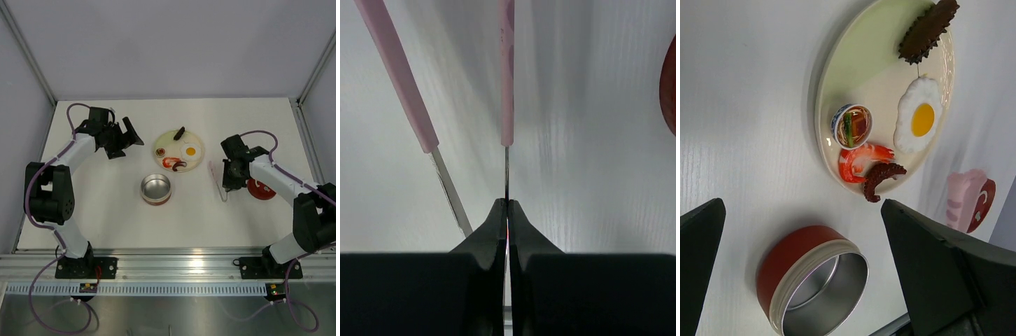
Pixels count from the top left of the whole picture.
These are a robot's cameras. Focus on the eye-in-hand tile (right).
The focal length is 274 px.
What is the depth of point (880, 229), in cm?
38.0
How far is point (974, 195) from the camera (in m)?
0.500
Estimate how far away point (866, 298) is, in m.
0.429
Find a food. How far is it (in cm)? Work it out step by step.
Position in the image: (919, 119)
Endpoints: (914, 151), (924, 77)
Span in the image = √((924 - 914)² + (151 - 77)²) = 75 px
Real span ≈ 8.9 cm
Distance = focal length · real span / span in the image = 274 · 8.9 / 75 = 32.5 cm
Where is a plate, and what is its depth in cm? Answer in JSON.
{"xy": [863, 63], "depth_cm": 25.4}
